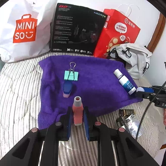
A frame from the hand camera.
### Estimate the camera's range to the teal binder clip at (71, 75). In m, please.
0.235 metres

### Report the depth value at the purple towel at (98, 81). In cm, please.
26.8 centimetres

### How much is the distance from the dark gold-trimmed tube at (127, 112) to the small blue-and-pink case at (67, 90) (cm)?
20.1 centimetres

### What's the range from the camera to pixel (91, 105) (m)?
0.201 metres

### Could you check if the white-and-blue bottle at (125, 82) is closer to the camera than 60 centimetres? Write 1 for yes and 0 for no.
1

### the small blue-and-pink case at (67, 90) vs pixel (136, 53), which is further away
Pixel (136, 53)

